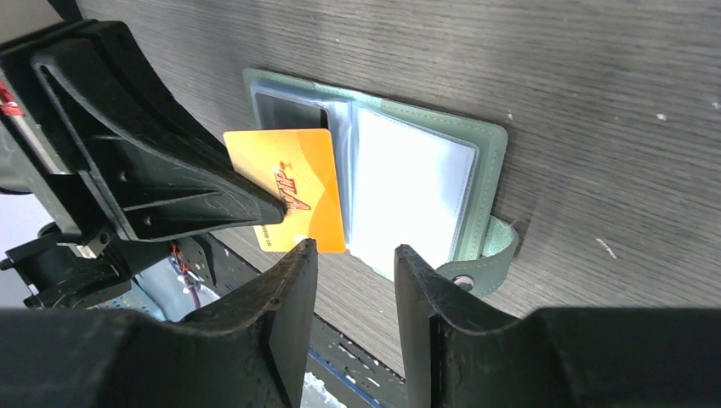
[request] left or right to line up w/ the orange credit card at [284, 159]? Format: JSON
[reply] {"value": "left"}
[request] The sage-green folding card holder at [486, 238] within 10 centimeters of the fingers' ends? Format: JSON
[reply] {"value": true}
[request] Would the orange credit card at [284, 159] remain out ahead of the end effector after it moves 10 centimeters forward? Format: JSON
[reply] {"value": false}
